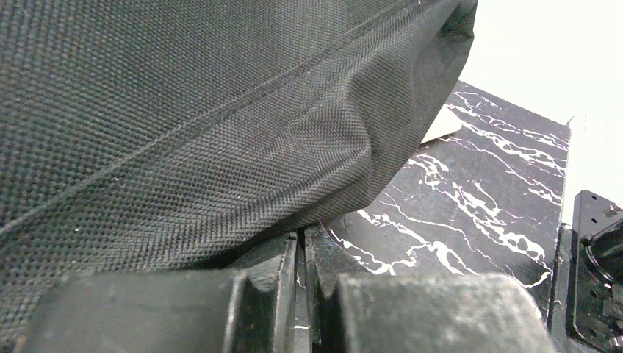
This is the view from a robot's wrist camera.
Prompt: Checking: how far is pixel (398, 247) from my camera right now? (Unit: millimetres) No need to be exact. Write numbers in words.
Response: two hundred ninety-seven millimetres

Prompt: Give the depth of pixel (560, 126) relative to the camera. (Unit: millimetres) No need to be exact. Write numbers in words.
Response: four hundred seventy-three millimetres

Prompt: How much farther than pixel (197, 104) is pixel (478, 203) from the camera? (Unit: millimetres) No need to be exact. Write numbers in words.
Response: two hundred forty-four millimetres

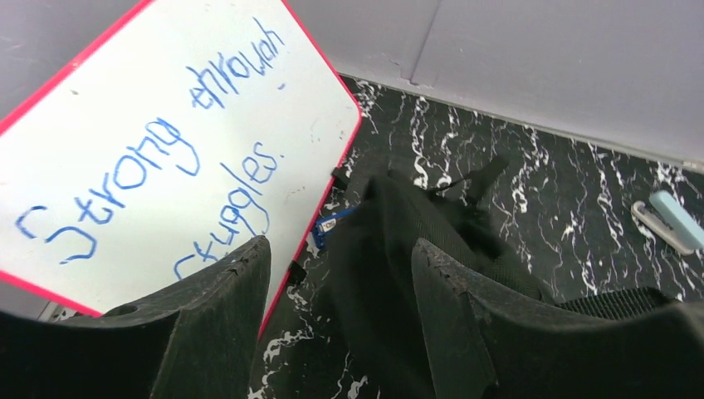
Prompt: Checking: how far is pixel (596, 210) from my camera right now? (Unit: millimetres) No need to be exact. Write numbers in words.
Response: five hundred ninety-nine millimetres

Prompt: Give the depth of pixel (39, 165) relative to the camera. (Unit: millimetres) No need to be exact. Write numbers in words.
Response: two hundred sixty-seven millimetres

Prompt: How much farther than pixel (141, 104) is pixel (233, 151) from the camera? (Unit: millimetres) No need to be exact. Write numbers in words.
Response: seventy-two millimetres

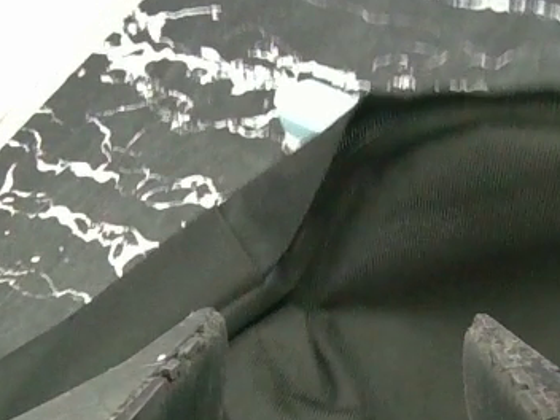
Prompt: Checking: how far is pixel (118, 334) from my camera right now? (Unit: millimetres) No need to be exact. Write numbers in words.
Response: two hundred eighty-three millimetres

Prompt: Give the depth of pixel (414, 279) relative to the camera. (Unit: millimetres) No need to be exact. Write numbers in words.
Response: two hundred fifty-nine millimetres

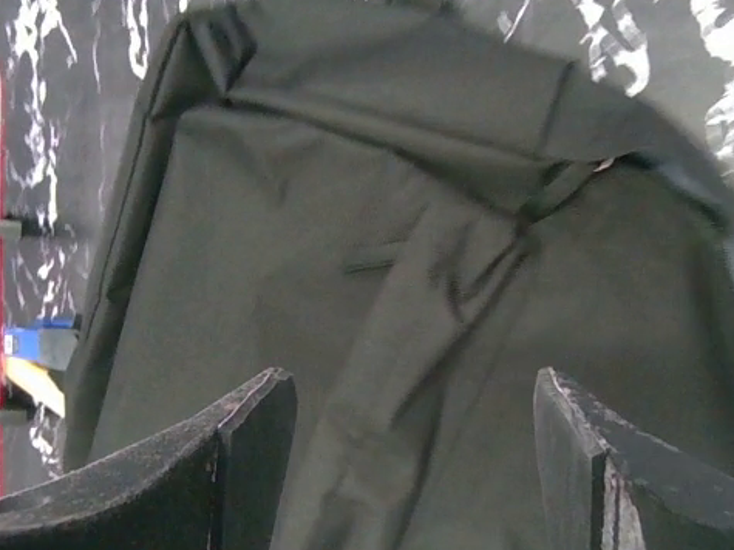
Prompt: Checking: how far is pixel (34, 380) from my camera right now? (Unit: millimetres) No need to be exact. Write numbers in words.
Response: five hundred seventy millimetres

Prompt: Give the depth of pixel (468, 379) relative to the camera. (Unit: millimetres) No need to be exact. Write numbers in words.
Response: three hundred two millimetres

